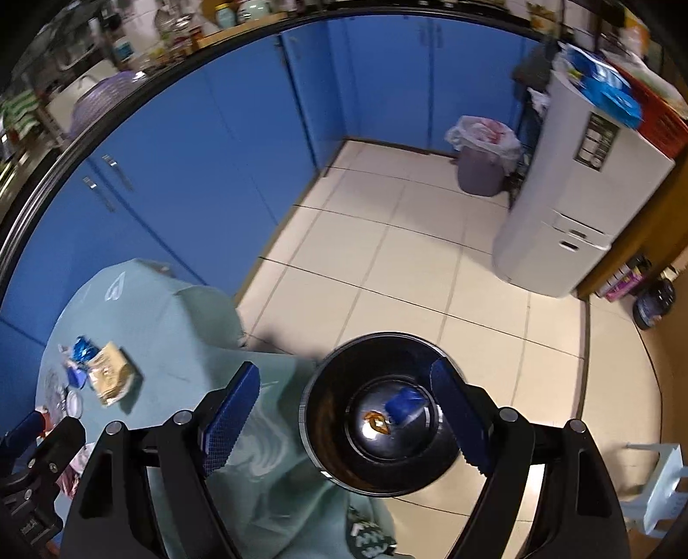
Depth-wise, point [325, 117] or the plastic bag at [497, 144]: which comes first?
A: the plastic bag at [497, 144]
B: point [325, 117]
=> A
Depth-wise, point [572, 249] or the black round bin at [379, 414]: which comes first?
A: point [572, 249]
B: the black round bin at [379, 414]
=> B
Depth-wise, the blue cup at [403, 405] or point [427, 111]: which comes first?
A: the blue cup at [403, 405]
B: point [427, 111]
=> A
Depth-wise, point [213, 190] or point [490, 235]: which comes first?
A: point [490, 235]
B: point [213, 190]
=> B
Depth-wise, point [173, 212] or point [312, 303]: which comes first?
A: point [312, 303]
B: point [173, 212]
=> B
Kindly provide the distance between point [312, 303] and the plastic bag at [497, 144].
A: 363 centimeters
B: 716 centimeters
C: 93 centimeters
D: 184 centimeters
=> C
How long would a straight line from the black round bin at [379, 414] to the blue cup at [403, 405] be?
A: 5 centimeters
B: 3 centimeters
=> A
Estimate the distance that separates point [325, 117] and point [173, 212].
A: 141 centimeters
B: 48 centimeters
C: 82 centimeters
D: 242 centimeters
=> C
